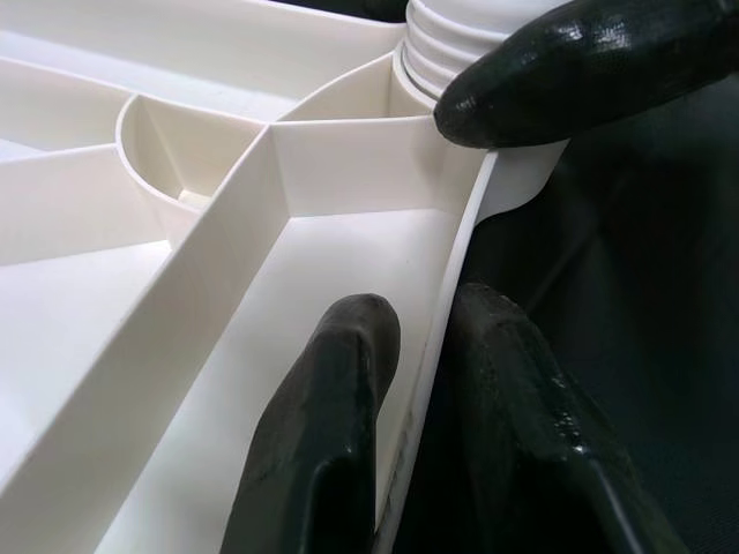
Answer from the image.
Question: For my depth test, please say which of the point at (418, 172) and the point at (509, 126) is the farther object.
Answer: point at (418, 172)

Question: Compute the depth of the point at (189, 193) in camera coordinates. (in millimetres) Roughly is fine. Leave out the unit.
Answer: 163

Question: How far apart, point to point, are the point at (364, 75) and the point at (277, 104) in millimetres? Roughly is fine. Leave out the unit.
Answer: 42

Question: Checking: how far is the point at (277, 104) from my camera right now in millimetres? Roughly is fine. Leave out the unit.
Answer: 182

